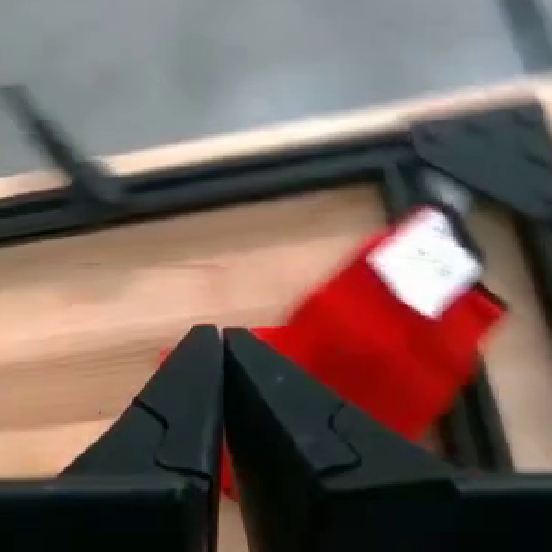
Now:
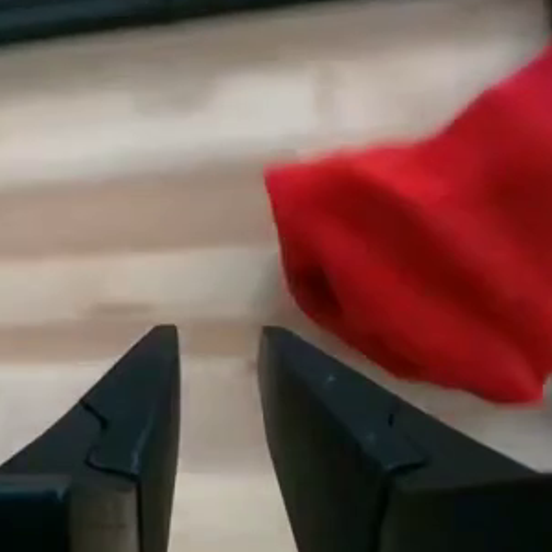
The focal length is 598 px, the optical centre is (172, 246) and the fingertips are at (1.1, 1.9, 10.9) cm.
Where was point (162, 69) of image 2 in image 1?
[82, 268]
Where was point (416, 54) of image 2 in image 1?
[280, 250]
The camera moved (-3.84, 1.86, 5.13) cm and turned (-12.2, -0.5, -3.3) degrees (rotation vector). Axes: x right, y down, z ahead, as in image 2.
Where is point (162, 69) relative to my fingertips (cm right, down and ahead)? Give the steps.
In image 1: (82, 268)
Lens distortion: small
With the camera's turn undone = (82, 268) rotated by (12.2, 0.5, 3.3) degrees = (89, 134)
Parallax in x = 89 - 162 = -73 px
Pixels from centre = 89 - 172 = -83 px
Depth = (focal length * move right - pixels from centre * move ahead) / parallax = (598 * (-3.84) - (-83) * 5.13) / (-73) = (-2296.32 - (-425.79)) / (-73) = -1870.53 / (-73) = 25.6 cm
Right of the camera = (x - centre x) * depth / focal length = (162 - 172) * 25.6 / 598 = -0.4 cm
Down from the camera = (y - centre y) * depth / focal length = (69 - 246) * 25.6 / 598 = -7.6 cm
Offset = (right, down, depth) - fingertips = (-0.4, -7.6, 25.6) - (1.1, 1.9, 10.9) = (-1.5, -9.5, 14.7) cm
Between the fingers? no
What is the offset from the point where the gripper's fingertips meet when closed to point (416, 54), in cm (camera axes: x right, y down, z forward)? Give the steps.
In image 1: (280, 250)
Lens distortion: small
With the camera's turn undone = (280, 250) rotated by (12.2, 0.5, 3.3) degrees = (291, 127)
Parallax in x = 291 - 416 = -125 px
Pixels from centre = 291 - 172 = 119 px
Depth = (focal length * move right - pixels from centre * move ahead) / parallax = (598 * (-3.84) - 119 * 5.13) / (-125) = (-2296.32 - 610.47) / (-125) = -2906.79 / (-125) = 23.3 cm
Right of the camera = (x - centre x) * depth / focal length = (416 - 172) * 23.3 / 598 = 9.5 cm
Down from the camera = (y - centre y) * depth / focal length = (54 - 246) * 23.3 / 598 = -7.5 cm
Offset = (right, down, depth) - fingertips = (9.5, -7.5, 23.3) - (1.1, 1.9, 10.9) = (8.4, -9.4, 12.4) cm
Between the fingers? no
